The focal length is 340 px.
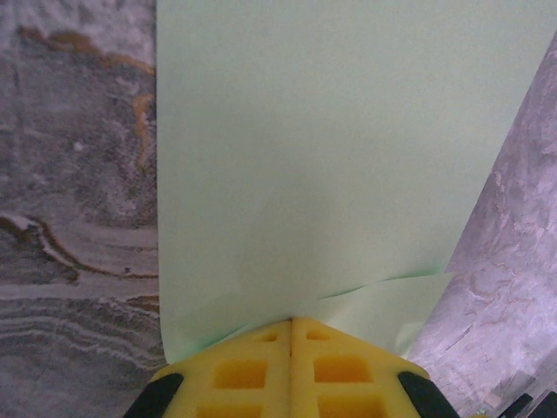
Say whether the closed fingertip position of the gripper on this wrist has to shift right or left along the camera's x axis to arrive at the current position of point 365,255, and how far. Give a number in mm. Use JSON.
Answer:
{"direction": "right", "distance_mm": 23}

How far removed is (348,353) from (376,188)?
41mm

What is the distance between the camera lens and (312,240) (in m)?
0.082

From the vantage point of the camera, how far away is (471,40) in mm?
87

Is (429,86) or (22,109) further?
(429,86)

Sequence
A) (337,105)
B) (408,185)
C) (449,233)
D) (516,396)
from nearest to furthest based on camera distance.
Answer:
1. (337,105)
2. (408,185)
3. (449,233)
4. (516,396)

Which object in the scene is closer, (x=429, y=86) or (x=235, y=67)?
(x=235, y=67)

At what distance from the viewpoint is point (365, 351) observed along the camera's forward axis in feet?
0.231

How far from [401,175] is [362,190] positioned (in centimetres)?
1.5

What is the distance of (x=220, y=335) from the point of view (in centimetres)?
7.8

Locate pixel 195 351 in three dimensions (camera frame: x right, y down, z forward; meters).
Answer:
(-0.019, 0.032, 0.076)

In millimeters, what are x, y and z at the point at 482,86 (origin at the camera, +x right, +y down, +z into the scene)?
(58, -36, 98)

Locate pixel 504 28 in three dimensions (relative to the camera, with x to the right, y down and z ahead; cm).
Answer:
(6.1, -5.0, 9.3)

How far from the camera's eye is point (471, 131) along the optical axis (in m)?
0.104

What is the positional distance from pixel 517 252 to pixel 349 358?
159 millimetres

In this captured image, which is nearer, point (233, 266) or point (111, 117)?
point (111, 117)

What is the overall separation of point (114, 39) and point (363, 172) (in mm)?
58

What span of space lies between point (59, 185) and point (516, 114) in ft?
0.445

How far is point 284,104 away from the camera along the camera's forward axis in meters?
0.063

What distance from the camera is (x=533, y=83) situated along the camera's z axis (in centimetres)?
11.5

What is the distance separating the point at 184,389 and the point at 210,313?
1.7 cm

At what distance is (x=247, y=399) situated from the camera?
5.8 centimetres

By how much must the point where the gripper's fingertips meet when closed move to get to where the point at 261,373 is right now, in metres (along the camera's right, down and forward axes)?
(-0.006, -0.001, -0.023)

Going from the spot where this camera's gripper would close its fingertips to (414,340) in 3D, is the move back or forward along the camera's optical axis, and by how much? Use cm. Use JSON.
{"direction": "forward", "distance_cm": 5.5}

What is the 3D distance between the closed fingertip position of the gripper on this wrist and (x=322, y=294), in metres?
0.015

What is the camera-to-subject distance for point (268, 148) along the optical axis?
6.5cm

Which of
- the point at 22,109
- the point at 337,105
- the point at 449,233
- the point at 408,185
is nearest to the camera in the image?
the point at 22,109
